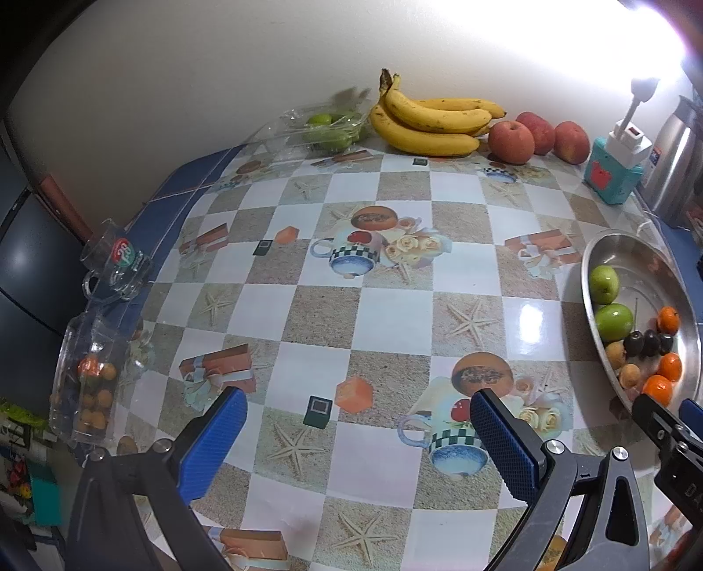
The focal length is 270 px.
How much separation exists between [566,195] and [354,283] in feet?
1.081

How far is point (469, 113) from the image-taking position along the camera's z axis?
29.0 cm

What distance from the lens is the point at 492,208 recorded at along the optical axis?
0.275 m

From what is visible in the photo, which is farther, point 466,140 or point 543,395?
point 466,140

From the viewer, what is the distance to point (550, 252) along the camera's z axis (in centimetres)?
23.7

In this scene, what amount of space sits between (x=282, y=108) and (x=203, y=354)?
1.606ft

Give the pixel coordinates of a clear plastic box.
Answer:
(84,378)

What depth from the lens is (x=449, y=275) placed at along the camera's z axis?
0.246 metres

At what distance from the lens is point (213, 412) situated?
81 millimetres

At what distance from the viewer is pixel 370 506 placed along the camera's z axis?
6.42 inches

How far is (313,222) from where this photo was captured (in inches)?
12.25

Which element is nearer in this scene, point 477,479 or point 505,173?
point 477,479

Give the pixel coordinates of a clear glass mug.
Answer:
[115,266]

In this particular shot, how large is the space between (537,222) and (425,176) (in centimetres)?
15.6

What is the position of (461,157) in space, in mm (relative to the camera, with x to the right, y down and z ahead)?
(158, -228, 338)

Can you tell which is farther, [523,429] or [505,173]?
[505,173]

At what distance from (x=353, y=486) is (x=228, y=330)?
0.631 ft

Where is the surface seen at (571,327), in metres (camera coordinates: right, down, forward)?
(0.205, 0.017, 0.197)

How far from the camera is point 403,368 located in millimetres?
213
